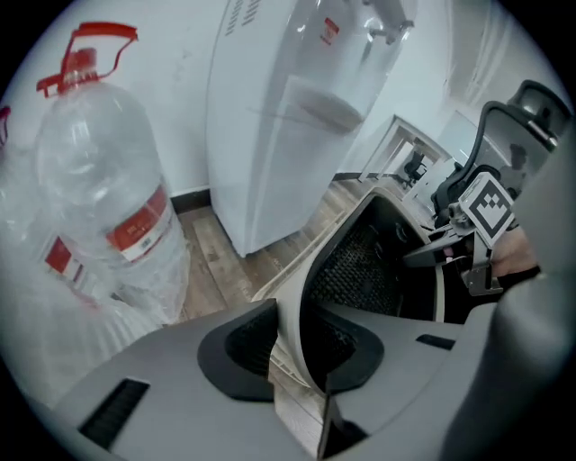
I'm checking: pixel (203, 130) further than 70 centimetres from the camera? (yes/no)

no

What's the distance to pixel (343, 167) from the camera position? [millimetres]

1002 millimetres

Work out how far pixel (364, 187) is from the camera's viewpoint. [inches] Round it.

49 inches

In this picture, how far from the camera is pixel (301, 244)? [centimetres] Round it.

55 centimetres

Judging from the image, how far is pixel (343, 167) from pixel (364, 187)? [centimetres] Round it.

43 centimetres

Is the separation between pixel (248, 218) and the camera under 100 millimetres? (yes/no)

no

